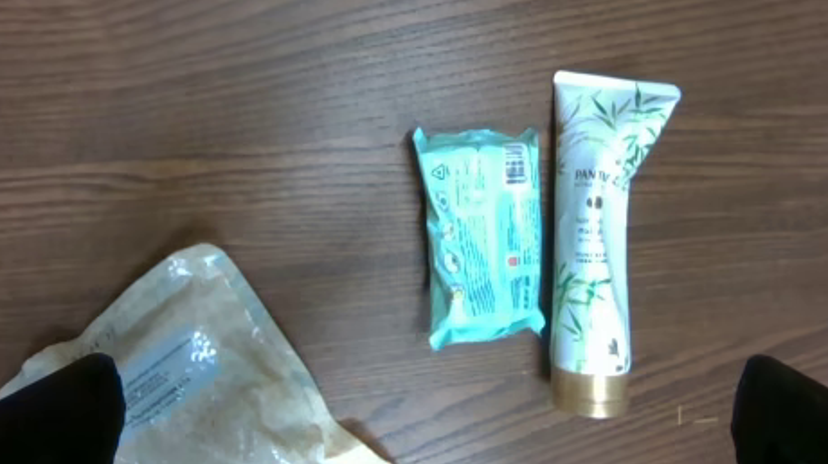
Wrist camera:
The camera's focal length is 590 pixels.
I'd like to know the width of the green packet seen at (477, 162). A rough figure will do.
7 centimeters.
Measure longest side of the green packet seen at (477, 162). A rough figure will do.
12 centimeters.
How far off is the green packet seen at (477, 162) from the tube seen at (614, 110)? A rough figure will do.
9 centimeters.
